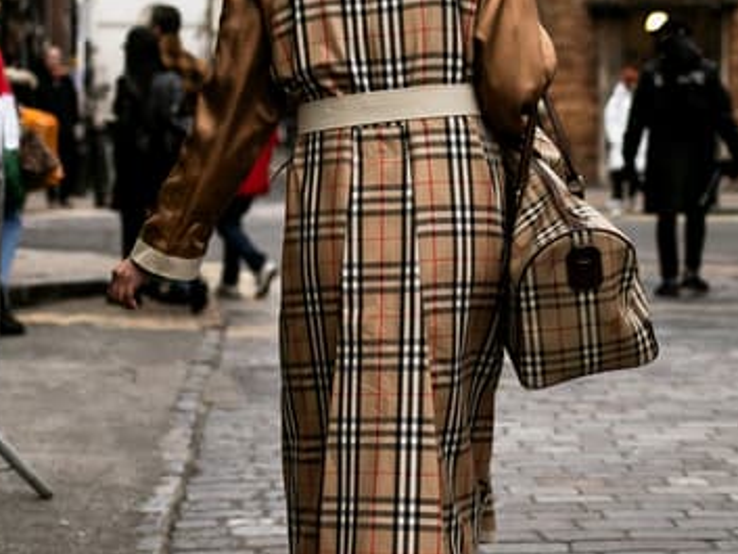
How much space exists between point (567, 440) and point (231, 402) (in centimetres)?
184

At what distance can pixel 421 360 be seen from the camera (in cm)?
357

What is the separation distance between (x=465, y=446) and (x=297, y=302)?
41 centimetres

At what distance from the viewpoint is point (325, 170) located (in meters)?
3.70

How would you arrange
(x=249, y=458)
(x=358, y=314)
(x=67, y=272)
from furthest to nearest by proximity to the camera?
(x=67, y=272) → (x=249, y=458) → (x=358, y=314)

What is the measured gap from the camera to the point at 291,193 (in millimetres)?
3779

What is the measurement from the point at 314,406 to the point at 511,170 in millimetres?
587

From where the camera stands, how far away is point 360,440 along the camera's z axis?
3.56 m

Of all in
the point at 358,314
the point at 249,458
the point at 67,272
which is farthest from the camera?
the point at 67,272

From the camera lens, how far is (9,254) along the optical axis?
10.9 m

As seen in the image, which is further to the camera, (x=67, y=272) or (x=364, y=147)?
(x=67, y=272)

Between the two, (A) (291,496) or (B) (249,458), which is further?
(B) (249,458)

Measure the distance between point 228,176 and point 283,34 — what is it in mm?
300

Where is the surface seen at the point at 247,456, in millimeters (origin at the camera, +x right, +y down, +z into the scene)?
(-465, 689, 7641)

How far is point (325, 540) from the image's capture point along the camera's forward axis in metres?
3.59

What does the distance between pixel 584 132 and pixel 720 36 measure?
2.95 meters

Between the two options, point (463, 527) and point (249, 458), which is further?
point (249, 458)

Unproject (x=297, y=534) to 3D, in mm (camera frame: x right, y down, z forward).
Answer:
(-134, 484, 3752)

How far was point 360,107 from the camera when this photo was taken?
3683 millimetres

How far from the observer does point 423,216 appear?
361 cm

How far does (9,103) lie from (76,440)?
124 inches

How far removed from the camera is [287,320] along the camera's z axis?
12.4 feet

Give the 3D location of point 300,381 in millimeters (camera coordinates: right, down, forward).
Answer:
(-129, 196, 3733)
